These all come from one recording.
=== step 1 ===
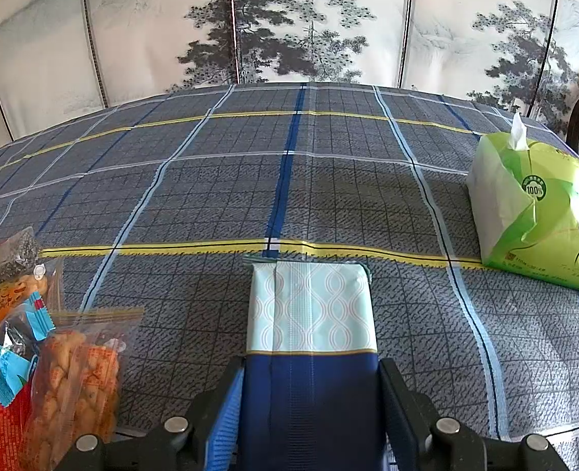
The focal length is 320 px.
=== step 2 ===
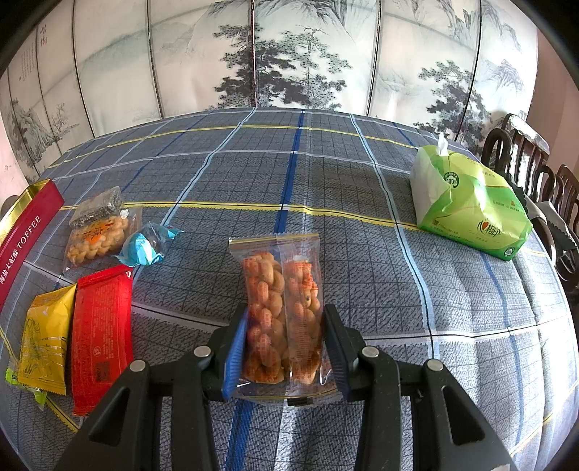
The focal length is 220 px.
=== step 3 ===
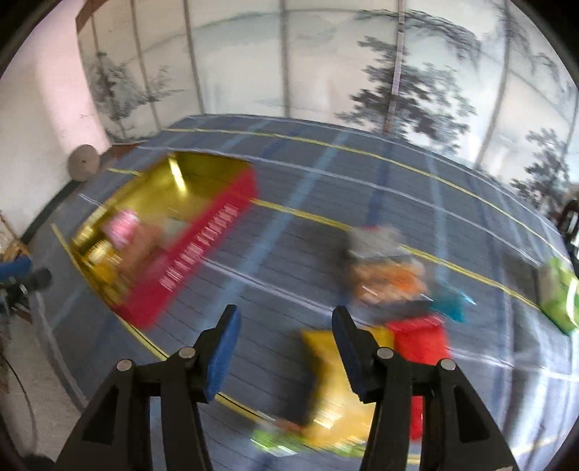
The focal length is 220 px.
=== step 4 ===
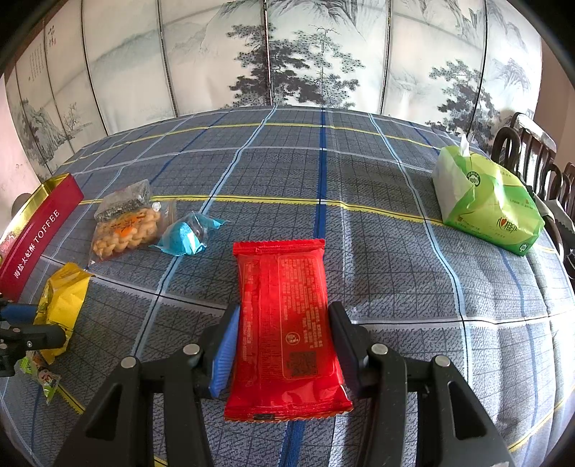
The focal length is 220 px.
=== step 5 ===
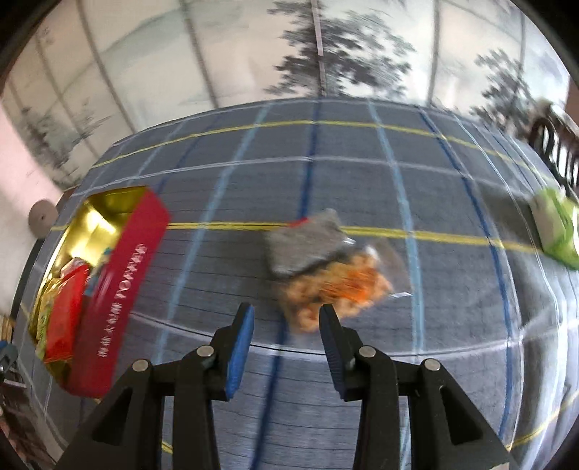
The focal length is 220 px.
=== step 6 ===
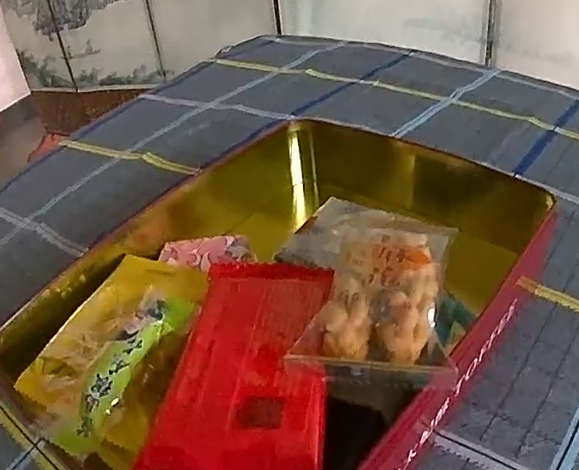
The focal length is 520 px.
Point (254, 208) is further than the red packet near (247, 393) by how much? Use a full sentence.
The depth of point (254, 208) exceeds that of the red packet near (247, 393) by 172mm.
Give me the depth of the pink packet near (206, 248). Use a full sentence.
The camera depth at the pink packet near (206, 248) is 267mm.
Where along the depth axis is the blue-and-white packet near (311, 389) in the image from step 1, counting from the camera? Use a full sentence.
The distance between the lens and the blue-and-white packet near (311, 389) in the image from step 1 is 96mm.
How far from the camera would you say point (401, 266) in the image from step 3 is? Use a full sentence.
The depth of point (401, 266) in the image from step 3 is 198mm.
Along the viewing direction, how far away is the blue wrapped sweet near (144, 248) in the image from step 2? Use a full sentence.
Along the camera's viewing axis, the blue wrapped sweet near (144, 248) in the image from step 2 is 128mm out.
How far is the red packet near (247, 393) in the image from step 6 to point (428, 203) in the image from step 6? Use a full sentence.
The 3D distance between the red packet near (247, 393) in the image from step 6 and point (428, 203) in the image from step 6 comes to 185mm.
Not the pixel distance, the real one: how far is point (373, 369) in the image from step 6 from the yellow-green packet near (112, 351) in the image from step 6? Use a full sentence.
The distance from point (373, 369) in the image from step 6 to the yellow-green packet near (112, 351) in the image from step 6 is 94mm.
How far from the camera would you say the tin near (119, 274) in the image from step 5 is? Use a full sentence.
The estimated depth of the tin near (119, 274) in the image from step 5 from the camera is 164mm.
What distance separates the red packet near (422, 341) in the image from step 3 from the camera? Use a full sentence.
Seen from the camera, the red packet near (422, 341) in the image from step 3 lies at a depth of 157mm.
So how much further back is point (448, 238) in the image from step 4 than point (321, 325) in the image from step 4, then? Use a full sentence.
Along the optical axis, point (448, 238) in the image from step 4 is offset behind point (321, 325) in the image from step 4 by 54mm.
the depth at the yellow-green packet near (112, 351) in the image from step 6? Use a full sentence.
From the lens, the yellow-green packet near (112, 351) in the image from step 6 is about 178mm away.
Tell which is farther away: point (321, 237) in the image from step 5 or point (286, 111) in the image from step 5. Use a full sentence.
Looking at point (321, 237) in the image from step 5 and point (286, 111) in the image from step 5, the one further back is point (286, 111) in the image from step 5.
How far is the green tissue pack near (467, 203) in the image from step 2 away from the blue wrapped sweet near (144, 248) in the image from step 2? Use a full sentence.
The actual distance between the green tissue pack near (467, 203) in the image from step 2 and the blue wrapped sweet near (144, 248) in the image from step 2 is close to 249mm.
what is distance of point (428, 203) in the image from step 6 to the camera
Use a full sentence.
Point (428, 203) in the image from step 6 is at a depth of 300mm.
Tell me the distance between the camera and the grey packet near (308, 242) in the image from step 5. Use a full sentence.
The distance between the camera and the grey packet near (308, 242) in the image from step 5 comes out to 160mm.
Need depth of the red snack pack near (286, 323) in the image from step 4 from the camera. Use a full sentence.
Along the camera's viewing axis, the red snack pack near (286, 323) in the image from step 4 is 106mm out.
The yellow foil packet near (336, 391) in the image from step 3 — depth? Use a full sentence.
The yellow foil packet near (336, 391) in the image from step 3 has a depth from the camera of 132mm.
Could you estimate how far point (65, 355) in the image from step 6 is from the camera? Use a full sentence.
The camera sees point (65, 355) in the image from step 6 at a depth of 205mm.
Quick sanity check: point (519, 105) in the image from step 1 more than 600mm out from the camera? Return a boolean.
True
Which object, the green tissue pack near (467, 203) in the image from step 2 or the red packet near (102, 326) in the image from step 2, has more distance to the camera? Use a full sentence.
Of the green tissue pack near (467, 203) in the image from step 2 and the red packet near (102, 326) in the image from step 2, the one with the larger depth is the green tissue pack.
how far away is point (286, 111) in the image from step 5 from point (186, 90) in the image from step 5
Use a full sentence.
The direct distance between point (186, 90) in the image from step 5 and point (286, 111) in the image from step 5 works out to 754mm.
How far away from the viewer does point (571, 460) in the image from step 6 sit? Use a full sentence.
From where the picture was taken, point (571, 460) in the image from step 6 is about 170mm away.
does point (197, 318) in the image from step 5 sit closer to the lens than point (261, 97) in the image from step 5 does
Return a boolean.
True
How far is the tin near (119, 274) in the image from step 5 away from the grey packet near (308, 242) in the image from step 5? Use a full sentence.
The vector from the tin near (119, 274) in the image from step 5 to the grey packet near (308, 242) in the image from step 5 has a length of 172mm.
